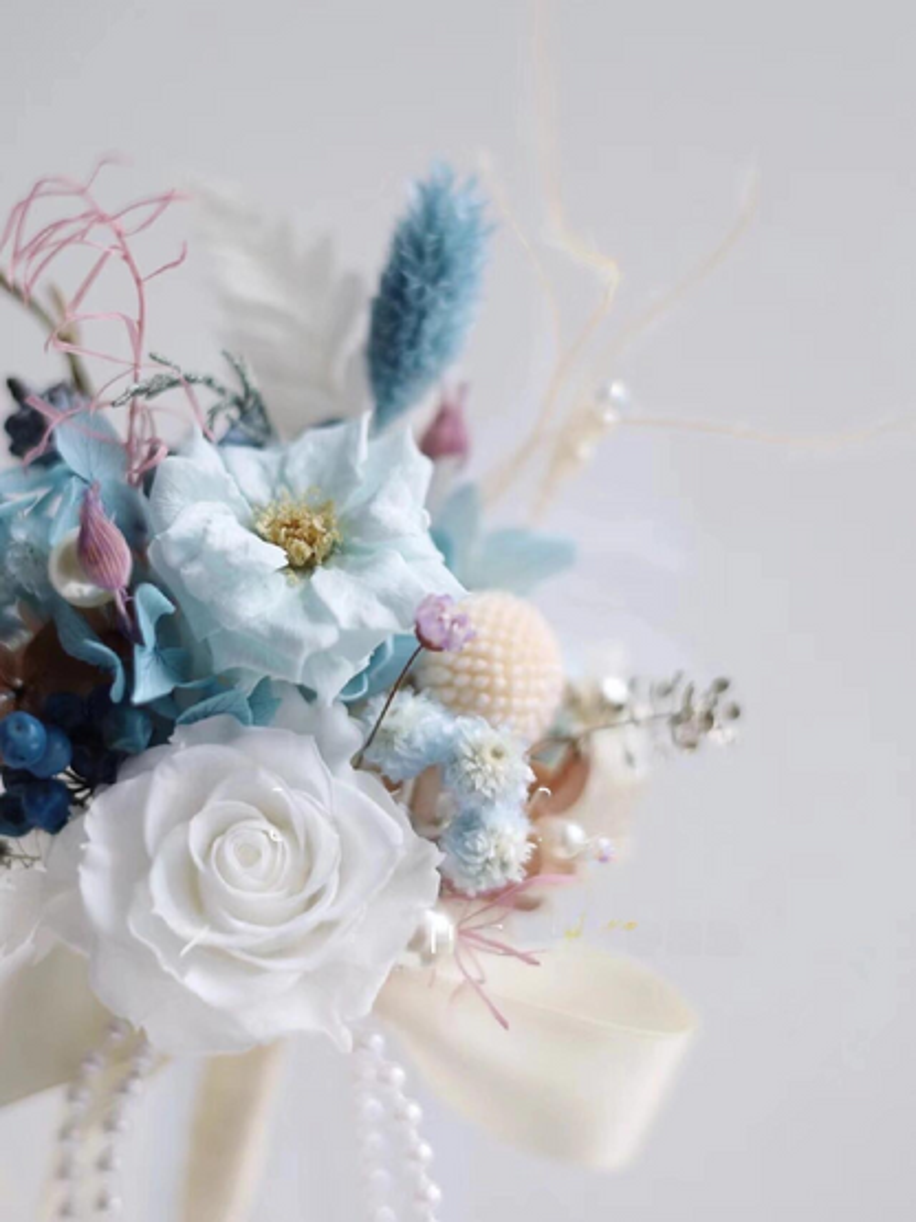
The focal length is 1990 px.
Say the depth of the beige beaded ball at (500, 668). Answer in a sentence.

The estimated depth of the beige beaded ball at (500, 668) from the camera is 12.7 inches.

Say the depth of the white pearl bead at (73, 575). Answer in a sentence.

The estimated depth of the white pearl bead at (73, 575) from the camera is 11.3 inches.

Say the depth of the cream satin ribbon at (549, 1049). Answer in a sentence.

The estimated depth of the cream satin ribbon at (549, 1049) from the camera is 13.3 inches.

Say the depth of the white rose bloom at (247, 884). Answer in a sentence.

The estimated depth of the white rose bloom at (247, 884) from the camera is 11.3 inches.

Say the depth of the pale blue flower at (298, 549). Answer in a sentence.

The estimated depth of the pale blue flower at (298, 549) from the camera is 11.7 inches.

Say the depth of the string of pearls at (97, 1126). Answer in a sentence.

The estimated depth of the string of pearls at (97, 1126) from the camera is 12.8 inches.

